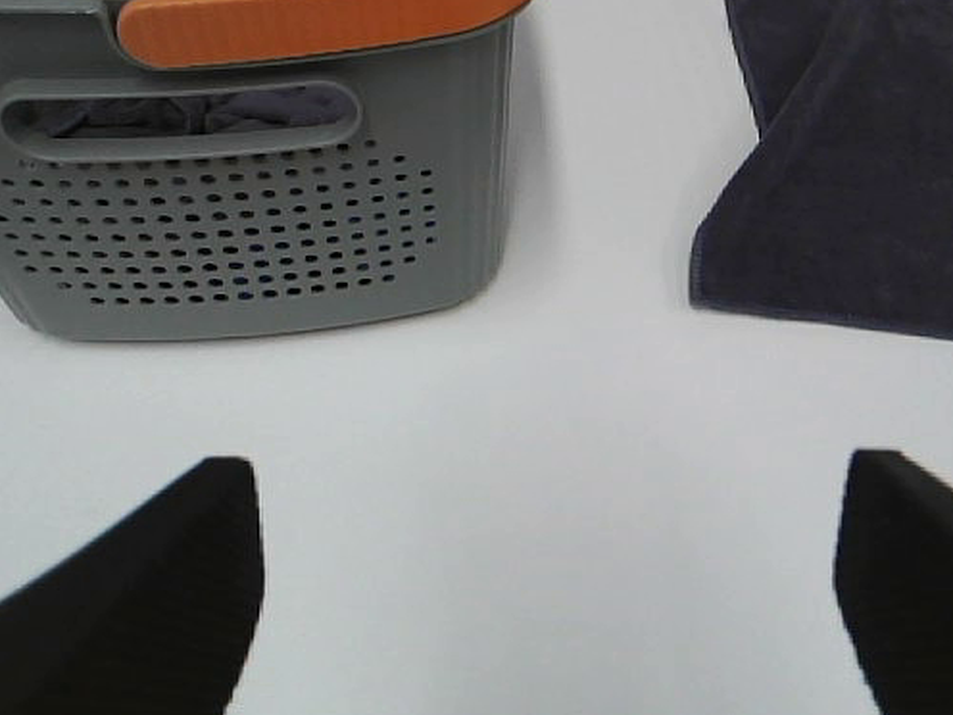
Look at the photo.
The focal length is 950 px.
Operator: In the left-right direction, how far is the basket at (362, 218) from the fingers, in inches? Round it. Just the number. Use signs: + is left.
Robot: +3
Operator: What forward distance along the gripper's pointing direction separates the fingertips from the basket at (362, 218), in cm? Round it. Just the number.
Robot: 27
